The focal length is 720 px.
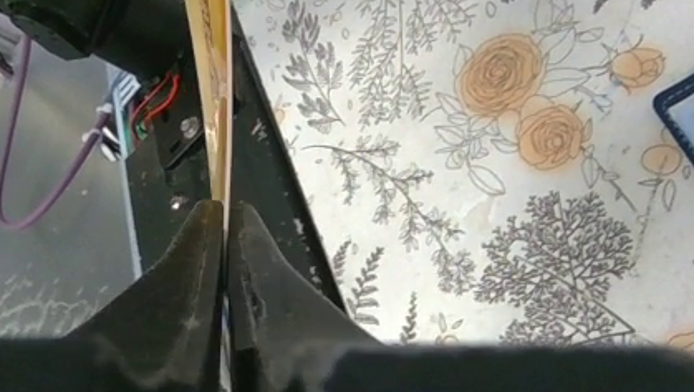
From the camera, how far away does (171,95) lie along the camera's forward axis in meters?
0.477

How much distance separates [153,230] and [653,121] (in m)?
0.295

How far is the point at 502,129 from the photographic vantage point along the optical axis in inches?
12.21

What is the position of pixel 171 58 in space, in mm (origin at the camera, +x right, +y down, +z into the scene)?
(-122, -95, 478)

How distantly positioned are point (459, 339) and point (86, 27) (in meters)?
0.297

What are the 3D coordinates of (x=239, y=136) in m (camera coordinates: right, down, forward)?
(-0.066, -0.036, 0.426)

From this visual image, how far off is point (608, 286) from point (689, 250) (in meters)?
0.028

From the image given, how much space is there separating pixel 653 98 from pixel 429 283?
0.359ft

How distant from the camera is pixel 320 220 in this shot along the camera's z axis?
361mm

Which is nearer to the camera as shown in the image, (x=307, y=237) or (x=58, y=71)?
(x=307, y=237)

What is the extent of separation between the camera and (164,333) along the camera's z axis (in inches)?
3.12

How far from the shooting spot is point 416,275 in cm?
31.4

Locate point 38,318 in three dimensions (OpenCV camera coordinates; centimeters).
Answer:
(-22.9, 9.2, 51.2)

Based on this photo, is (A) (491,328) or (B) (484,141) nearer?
(A) (491,328)

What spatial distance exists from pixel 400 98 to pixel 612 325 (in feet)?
0.473

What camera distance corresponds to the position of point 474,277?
0.972ft

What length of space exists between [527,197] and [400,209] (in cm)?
6.0

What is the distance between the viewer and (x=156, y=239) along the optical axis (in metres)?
0.440

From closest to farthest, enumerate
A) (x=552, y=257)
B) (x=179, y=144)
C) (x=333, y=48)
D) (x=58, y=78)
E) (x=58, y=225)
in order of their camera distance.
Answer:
(x=552, y=257)
(x=333, y=48)
(x=179, y=144)
(x=58, y=225)
(x=58, y=78)

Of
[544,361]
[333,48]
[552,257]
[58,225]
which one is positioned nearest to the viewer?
[544,361]

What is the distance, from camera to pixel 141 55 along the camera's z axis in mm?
468

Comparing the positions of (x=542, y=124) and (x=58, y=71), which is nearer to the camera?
(x=542, y=124)

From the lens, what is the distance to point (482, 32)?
334 millimetres
